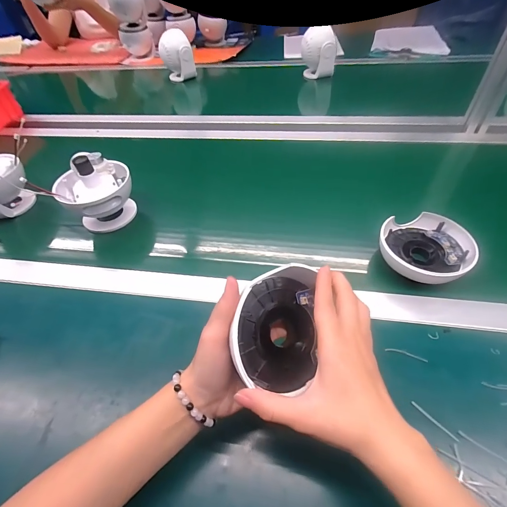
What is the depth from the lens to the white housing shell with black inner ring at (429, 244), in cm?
41.5
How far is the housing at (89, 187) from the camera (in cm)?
49.5
